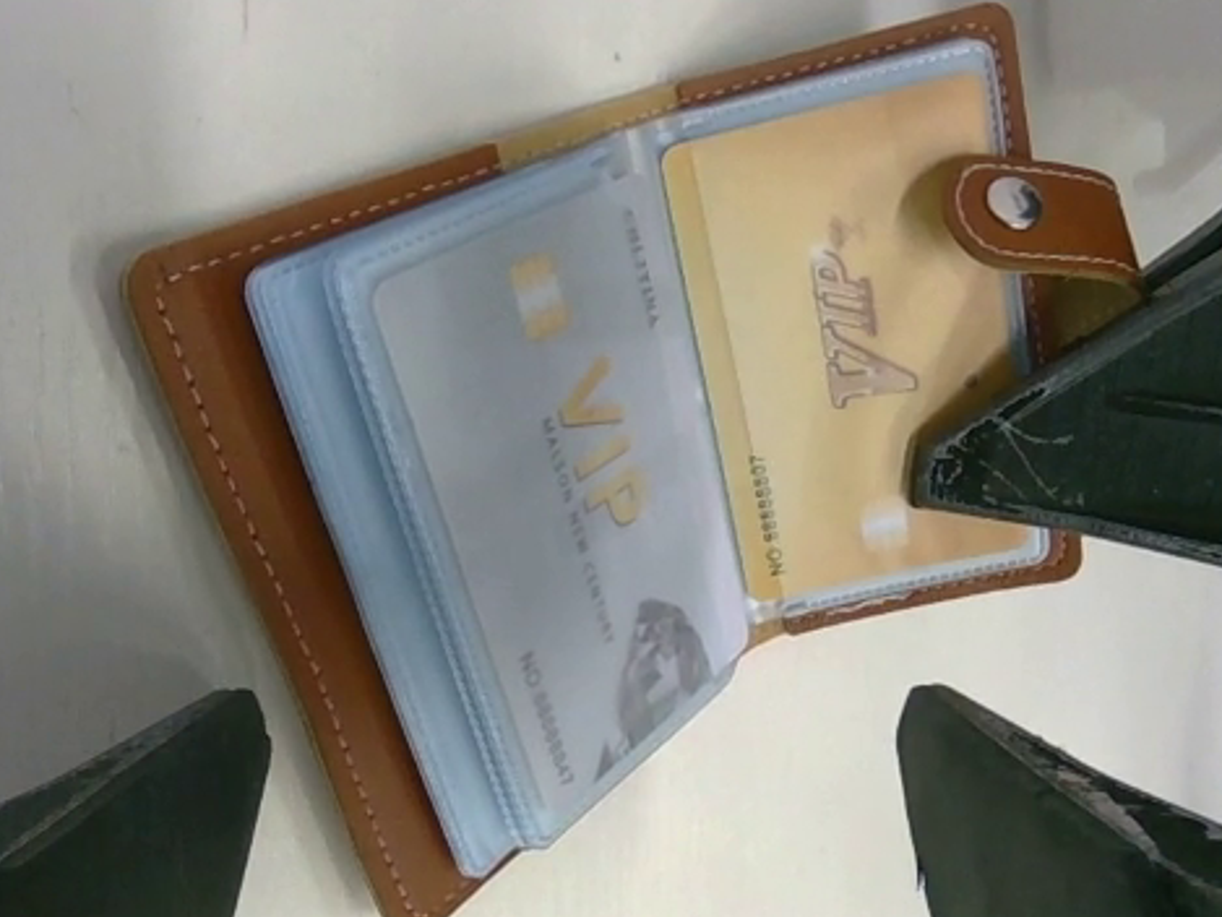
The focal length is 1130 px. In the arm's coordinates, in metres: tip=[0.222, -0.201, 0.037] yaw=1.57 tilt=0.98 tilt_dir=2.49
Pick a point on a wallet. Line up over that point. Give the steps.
Wallet: at (561, 368)
Going straight down, the gripper lands at: (480, 679)
Error right in the image ≈ 0.015 m
Error up in the image ≈ 0.045 m
Image right, in the arm's axes = (cos(yaw), sin(yaw)) = (cos(1.57), sin(1.57)) = (0.001, 1.000)
Image up, in the arm's axes = (-sin(yaw), cos(yaw)) = (-1.000, 0.001)
Move = error right × image right + error up × image up = 0.015 × (0.001, 1.000) + 0.045 × (-1.000, 0.001) = (-0.045, 0.015) m
New position = tip + move = (0.222, -0.201) + (-0.045, 0.015) = (0.177, -0.186) m
Length of the move = √((-0.045)² + 0.015²) = 0.047 m
Already lined up (within 0.02 m)? 0.047 ≥ 0.02, so no
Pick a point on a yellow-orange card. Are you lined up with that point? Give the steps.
Yellow-orange card: at (853, 316)
Going straight down, the gripper lands at: (480, 679)
Error right in the image ≈ 0.072 m
Error up in the image ≈ 0.054 m
Image right, in the arm's axes = (cos(yaw), sin(yaw)) = (cos(1.57), sin(1.57)) = (0.001, 1.000)
Image up, in the arm's axes = (-sin(yaw), cos(yaw)) = (-1.000, 0.001)
Move = error right × image right + error up × image up = 0.072 × (0.001, 1.000) + 0.054 × (-1.000, 0.001) = (-0.054, 0.072) m
New position = tip + move = (0.222, -0.201) + (-0.054, 0.072) = (0.168, -0.129) m
Length of the move = √((-0.054)² + 0.072²) = 0.090 m
Lined up (within 0.02 m)? 0.090 ≥ 0.02, so no
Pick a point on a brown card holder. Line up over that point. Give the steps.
Brown card holder: at (186, 277)
Going straight down, the gripper lands at: (480, 679)
Error right in the image ≈ -0.038 m
Error up in the image ≈ 0.055 m
Image right, in the arm's axes = (cos(yaw), sin(yaw)) = (cos(1.57), sin(1.57)) = (0.001, 1.000)
Image up, in the arm's axes = (-sin(yaw), cos(yaw)) = (-1.000, 0.001)
Move = error right × image right + error up × image up = -0.038 × (0.001, 1.000) + 0.055 × (-1.000, 0.001) = (-0.055, -0.038) m
New position = tip + move = (0.222, -0.201) + (-0.055, -0.038) = (0.167, -0.239) m
Length of the move = √((-0.055)² + (-0.038)²) = 0.067 m
Already lined up (within 0.02 m)? 0.067 ≥ 0.02, so no
